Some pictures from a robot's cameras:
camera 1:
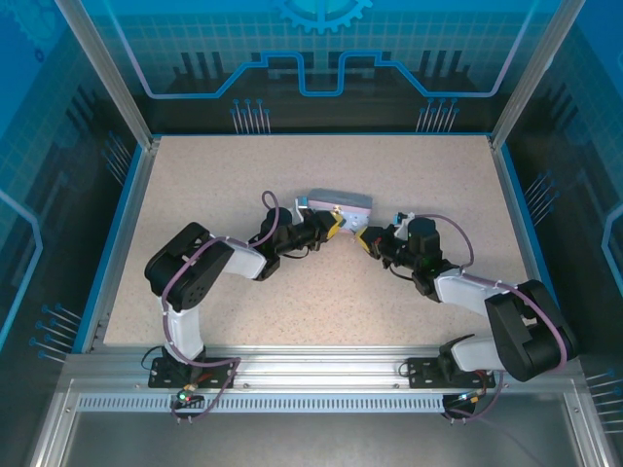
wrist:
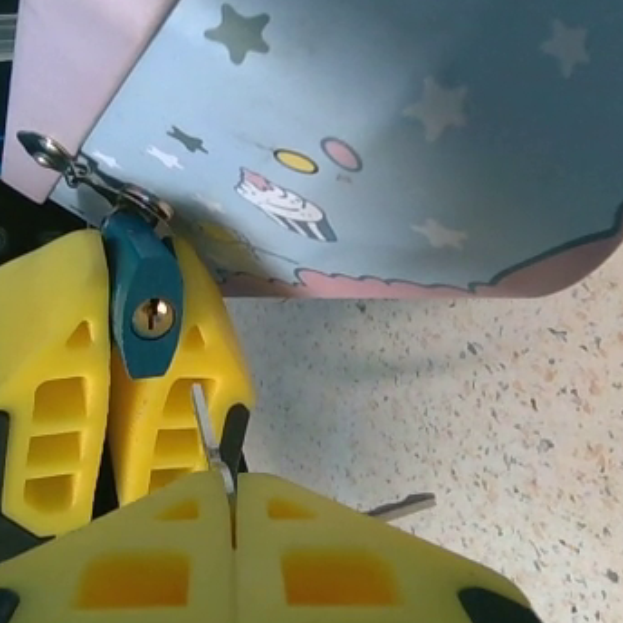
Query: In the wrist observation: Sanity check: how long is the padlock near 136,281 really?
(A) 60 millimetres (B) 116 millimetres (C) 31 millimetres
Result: (C) 31 millimetres
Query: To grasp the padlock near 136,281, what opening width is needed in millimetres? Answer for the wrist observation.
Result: 14 millimetres
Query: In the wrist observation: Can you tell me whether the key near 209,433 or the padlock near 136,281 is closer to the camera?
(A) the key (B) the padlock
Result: (B) the padlock
